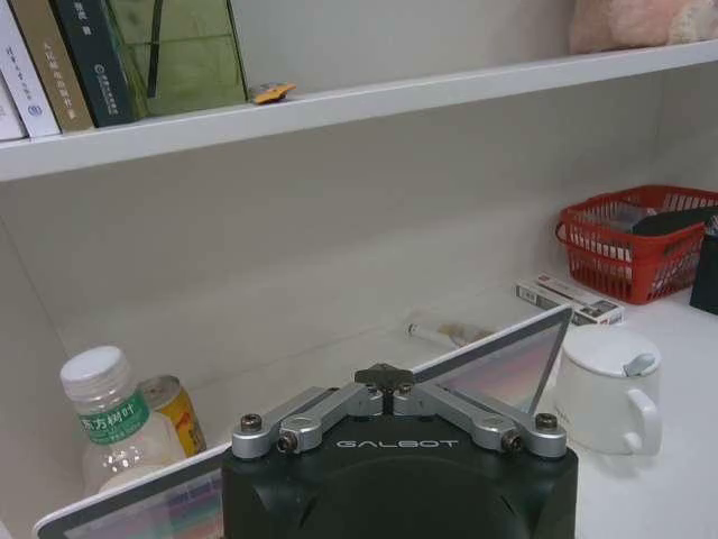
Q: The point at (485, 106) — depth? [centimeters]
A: 61.3 centimeters
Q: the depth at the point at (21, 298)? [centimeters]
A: 44.6 centimeters
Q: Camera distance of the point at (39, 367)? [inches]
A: 17.3 inches
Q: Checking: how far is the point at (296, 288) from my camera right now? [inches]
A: 23.6 inches
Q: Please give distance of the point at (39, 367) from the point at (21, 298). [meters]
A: 0.074 meters
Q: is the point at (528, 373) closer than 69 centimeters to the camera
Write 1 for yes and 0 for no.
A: 1
